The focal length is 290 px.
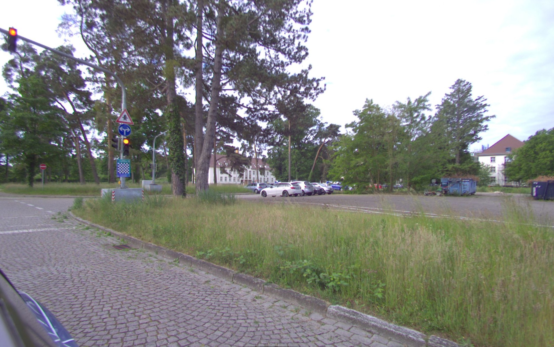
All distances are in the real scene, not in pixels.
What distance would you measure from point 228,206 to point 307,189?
1880 centimetres

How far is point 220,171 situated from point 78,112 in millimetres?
21036

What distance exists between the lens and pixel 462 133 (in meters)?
76.3

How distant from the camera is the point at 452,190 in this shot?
94.0ft

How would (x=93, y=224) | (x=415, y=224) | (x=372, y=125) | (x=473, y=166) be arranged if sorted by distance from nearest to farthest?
(x=415, y=224) → (x=93, y=224) → (x=372, y=125) → (x=473, y=166)

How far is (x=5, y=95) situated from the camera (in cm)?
3350

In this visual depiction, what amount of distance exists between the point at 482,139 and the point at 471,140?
25.6 ft

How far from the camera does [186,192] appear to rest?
54.1ft

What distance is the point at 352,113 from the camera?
32.8 metres

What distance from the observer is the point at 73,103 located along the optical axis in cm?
3846

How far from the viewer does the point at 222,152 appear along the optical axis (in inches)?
1758

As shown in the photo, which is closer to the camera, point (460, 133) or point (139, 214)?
point (139, 214)

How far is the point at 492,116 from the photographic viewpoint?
2929 inches

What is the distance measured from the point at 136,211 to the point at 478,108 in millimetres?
91012

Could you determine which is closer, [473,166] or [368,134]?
[368,134]

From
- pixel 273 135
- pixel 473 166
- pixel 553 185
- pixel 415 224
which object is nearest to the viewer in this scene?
pixel 415 224

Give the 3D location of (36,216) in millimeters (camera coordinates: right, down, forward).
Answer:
(-10333, 1857, 12604)

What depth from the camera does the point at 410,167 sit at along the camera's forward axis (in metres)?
29.2

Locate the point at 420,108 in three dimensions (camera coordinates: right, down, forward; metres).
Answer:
(14.56, -6.16, 28.33)

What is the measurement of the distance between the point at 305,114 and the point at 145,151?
33.6m

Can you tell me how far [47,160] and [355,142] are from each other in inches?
1431

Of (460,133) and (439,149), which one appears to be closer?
(439,149)

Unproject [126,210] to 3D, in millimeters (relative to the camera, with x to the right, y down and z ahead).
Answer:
(-5136, 1296, 10104)
